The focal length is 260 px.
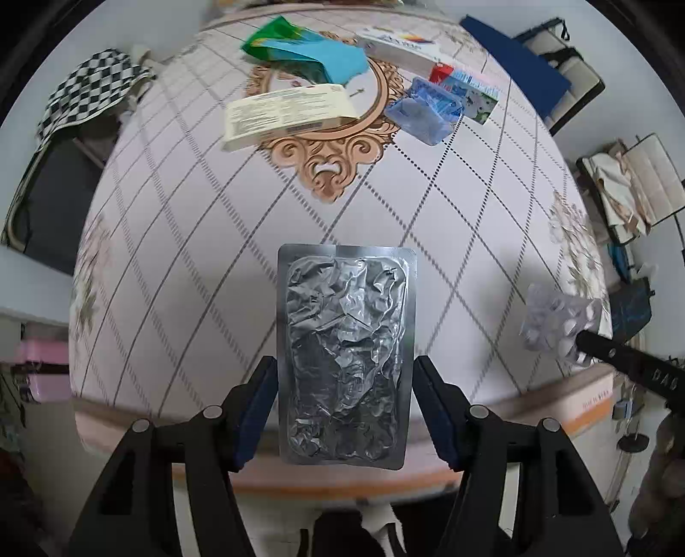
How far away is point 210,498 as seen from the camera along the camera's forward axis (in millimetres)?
41
